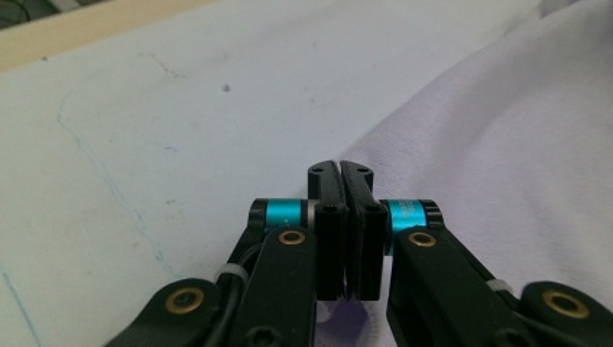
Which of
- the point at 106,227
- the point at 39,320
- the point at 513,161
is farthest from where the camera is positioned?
the point at 513,161

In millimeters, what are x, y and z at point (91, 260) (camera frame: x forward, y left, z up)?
(144, 99, -40)

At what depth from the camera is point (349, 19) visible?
27.2 cm

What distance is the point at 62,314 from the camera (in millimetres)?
131

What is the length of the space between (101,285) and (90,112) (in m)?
0.108

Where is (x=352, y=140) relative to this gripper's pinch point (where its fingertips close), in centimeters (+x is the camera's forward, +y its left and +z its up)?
(8.5, -1.9, 2.8)

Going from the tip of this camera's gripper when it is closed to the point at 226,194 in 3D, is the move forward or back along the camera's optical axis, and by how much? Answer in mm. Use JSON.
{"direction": "forward", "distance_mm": 56}

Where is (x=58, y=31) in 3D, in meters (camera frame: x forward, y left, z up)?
(0.226, 0.180, 0.103)

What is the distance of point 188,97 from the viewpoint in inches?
7.99

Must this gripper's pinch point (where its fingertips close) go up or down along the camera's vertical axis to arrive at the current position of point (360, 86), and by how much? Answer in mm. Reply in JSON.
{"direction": "up", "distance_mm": 71}

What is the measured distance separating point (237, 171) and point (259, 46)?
0.369 ft

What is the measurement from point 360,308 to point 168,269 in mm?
90

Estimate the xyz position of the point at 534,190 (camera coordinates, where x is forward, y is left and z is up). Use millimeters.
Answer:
(195, -142, -10)

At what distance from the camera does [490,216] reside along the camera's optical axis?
0.594ft

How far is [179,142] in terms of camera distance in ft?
0.603

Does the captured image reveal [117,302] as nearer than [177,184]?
Yes

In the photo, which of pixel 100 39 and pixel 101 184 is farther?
pixel 100 39

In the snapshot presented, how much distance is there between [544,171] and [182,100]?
0.240 meters

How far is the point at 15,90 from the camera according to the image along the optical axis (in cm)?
19.1

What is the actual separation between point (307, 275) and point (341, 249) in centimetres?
2.5

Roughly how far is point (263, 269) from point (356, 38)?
24.1 cm

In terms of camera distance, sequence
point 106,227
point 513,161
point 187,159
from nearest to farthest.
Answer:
1. point 106,227
2. point 187,159
3. point 513,161

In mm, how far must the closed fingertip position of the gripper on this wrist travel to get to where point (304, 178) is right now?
67

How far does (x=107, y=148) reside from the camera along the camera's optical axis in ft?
0.579

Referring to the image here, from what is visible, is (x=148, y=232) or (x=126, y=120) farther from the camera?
(x=126, y=120)

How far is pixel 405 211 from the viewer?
87 mm

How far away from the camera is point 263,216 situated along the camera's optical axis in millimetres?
87
